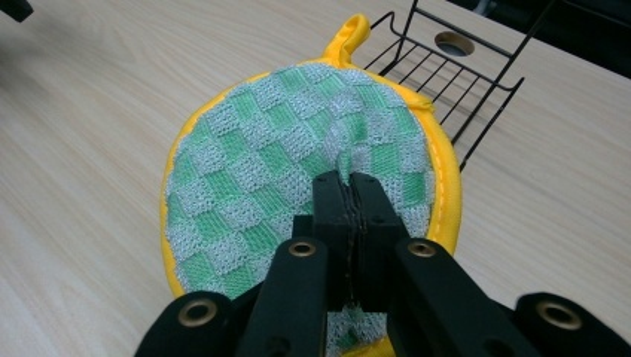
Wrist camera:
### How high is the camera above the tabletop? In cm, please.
Approx. 23.9 centimeters.

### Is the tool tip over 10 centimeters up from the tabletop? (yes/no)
Yes.

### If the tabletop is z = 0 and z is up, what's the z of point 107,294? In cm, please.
Approx. 0.0 centimeters.

